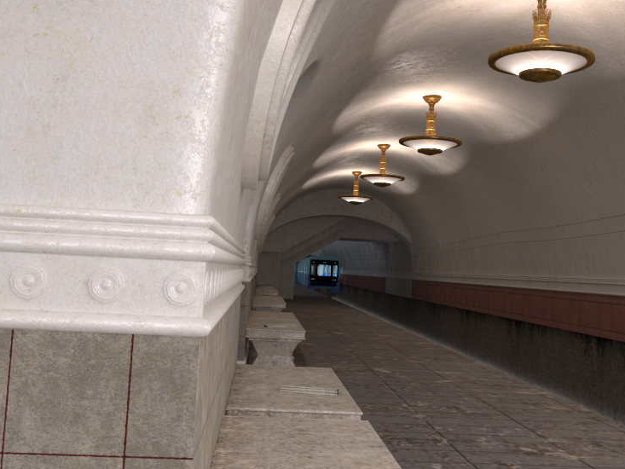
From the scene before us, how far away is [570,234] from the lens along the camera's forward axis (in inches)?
516

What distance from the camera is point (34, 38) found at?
1.64m

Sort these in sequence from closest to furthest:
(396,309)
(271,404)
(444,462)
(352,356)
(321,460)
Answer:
(321,460) < (271,404) < (444,462) < (352,356) < (396,309)

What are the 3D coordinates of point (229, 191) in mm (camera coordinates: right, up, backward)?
(-270, 141, -2469)

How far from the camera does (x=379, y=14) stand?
6529 millimetres

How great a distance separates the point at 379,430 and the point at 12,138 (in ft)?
14.2

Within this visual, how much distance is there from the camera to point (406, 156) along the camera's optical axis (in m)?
18.0

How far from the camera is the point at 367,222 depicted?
29.0 metres

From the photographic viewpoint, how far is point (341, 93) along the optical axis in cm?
951

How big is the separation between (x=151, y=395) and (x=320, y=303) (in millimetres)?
24102

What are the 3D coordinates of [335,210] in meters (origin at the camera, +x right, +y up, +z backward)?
(0.81, 0.85, -26.40)

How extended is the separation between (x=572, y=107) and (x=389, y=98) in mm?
2851

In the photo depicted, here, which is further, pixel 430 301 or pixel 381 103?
pixel 430 301

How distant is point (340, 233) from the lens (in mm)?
28855

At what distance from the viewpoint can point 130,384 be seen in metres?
1.63

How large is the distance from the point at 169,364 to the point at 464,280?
19.2 metres

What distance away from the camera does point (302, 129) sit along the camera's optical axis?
933cm

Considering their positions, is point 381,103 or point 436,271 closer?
point 381,103

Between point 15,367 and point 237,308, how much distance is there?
2738mm

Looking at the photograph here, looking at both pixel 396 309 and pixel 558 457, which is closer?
pixel 558 457

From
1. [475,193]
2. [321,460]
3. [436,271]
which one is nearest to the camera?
[321,460]

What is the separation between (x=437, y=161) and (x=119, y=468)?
16.0 metres

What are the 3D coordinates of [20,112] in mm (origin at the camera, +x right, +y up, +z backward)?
(-634, 266, -1641)
